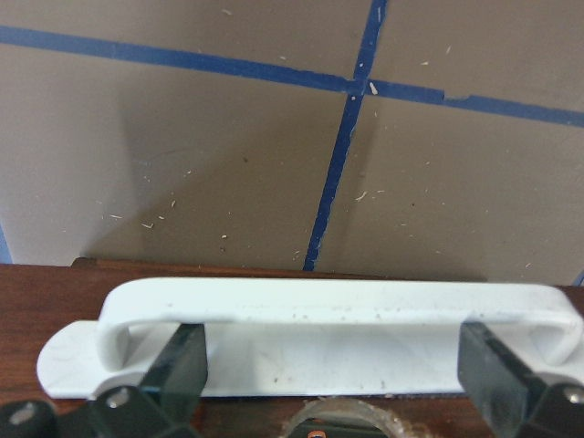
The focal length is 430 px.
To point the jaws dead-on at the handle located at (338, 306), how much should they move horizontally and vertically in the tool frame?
1 mm right, then 15 mm up.
